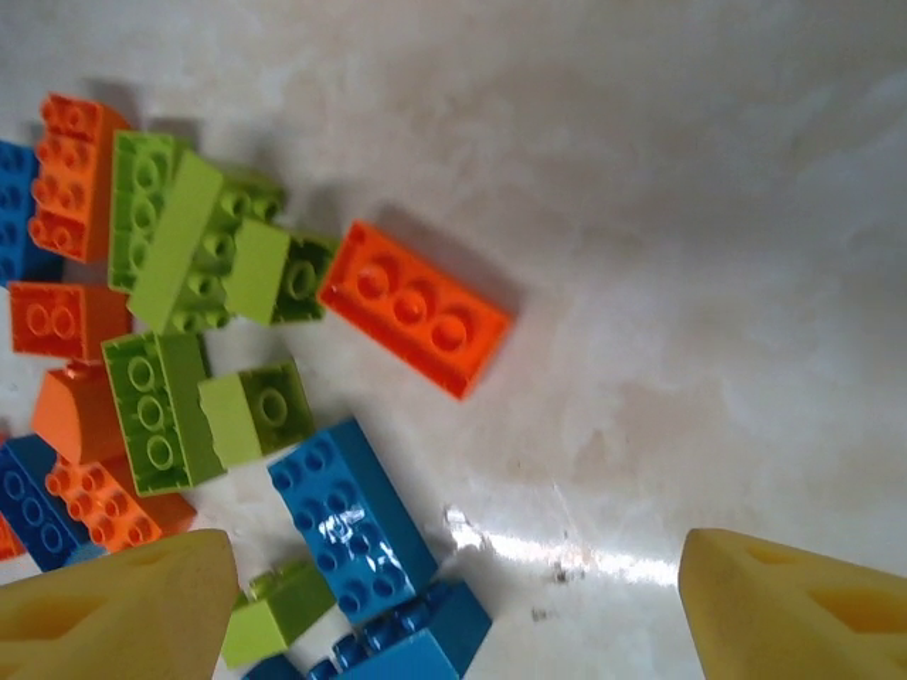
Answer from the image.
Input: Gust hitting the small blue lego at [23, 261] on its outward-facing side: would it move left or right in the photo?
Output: right
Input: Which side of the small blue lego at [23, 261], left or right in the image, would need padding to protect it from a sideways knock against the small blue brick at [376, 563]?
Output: right
